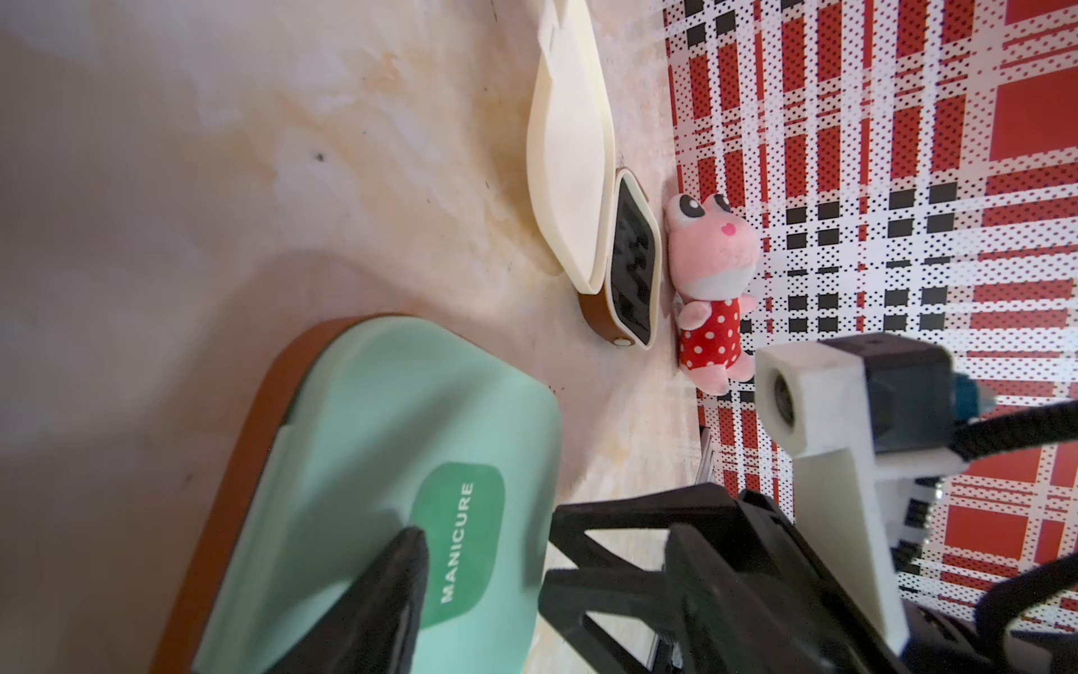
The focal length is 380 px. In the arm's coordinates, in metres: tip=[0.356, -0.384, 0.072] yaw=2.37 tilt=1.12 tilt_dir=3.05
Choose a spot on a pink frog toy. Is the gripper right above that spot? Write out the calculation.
Pink frog toy: at (713, 246)
Where the gripper would land: (454, 524)
Offset right in the picture ≈ 0.312 m
Offset up in the picture ≈ 0.165 m
Picture right, in the arm's axes = (cos(yaw), sin(yaw)) = (cos(2.37), sin(2.37)) = (-0.717, 0.697)
Picture up, in the arm's axes = (-sin(yaw), cos(yaw)) = (-0.697, -0.717)
Move = offset right × picture right + offset up × picture up = 0.312 × (-0.717, 0.697) + 0.165 × (-0.697, -0.717) = (-0.339, 0.099) m
Goal = tip + move = (0.356, -0.384) + (-0.339, 0.099) = (0.017, -0.285) m
Length of the move = √((-0.339)² + 0.099²) = 0.353 m
Lined up (within 0.02 m)? 0.353 ≥ 0.02, so no
